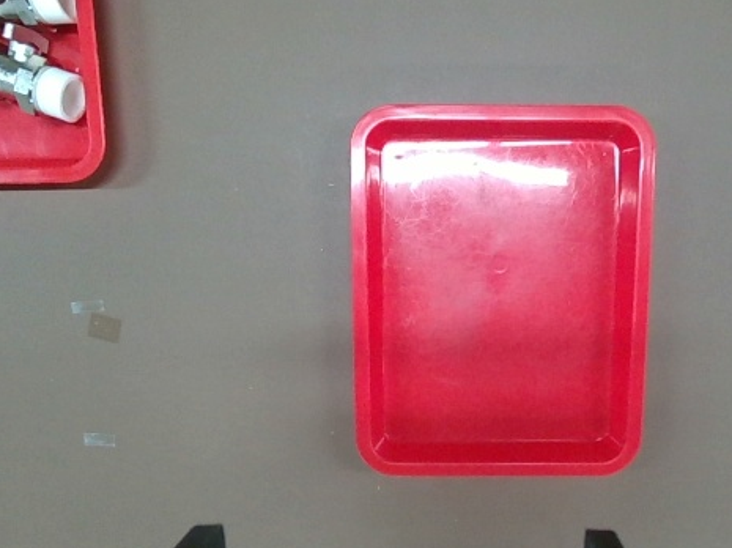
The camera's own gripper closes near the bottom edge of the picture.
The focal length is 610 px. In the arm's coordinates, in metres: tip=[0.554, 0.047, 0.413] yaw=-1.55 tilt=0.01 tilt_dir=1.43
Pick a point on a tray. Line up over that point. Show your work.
Tray: at (501, 216)
Going straight down, the gripper lands at: (439, 333)
Error right in the image ≈ 0.058 m
Error up in the image ≈ 0.109 m
Image right, in the arm's axes = (cos(yaw), sin(yaw)) = (cos(-1.55), sin(-1.55)) = (0.021, -1.000)
Image up, in the arm's axes = (-sin(yaw), cos(yaw)) = (1.000, 0.021)
Move = error right × image right + error up × image up = 0.058 × (0.021, -1.000) + 0.109 × (1.000, 0.021) = (0.110, -0.056) m
New position = tip + move = (0.554, 0.047) + (0.110, -0.056) = (0.664, -0.009) m
Distance to move = √(0.110² + (-0.056)²) = 0.123 m
Lined up before moving (within 0.02 m)? 0.123 ≥ 0.02, so no
